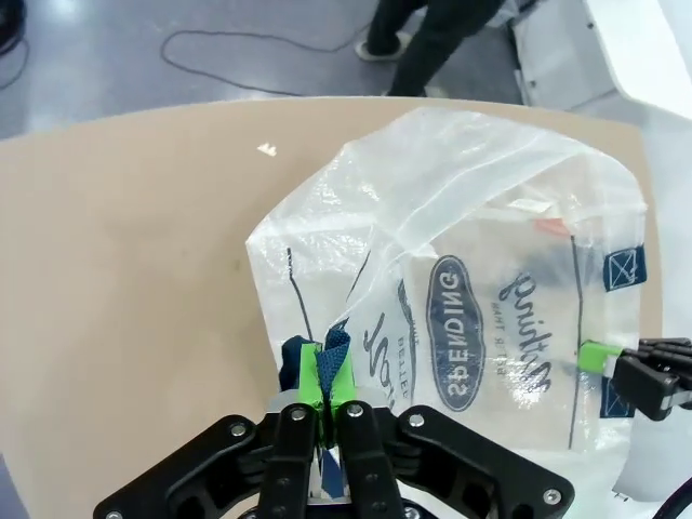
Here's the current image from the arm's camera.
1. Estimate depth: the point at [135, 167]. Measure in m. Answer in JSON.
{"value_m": 0.38}
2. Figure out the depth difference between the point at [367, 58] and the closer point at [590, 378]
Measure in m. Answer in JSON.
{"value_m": 1.23}
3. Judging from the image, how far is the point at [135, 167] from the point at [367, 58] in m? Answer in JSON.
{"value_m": 1.38}
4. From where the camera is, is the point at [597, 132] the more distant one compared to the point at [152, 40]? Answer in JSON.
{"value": false}
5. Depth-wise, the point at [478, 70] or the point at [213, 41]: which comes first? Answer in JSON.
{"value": "point at [213, 41]"}
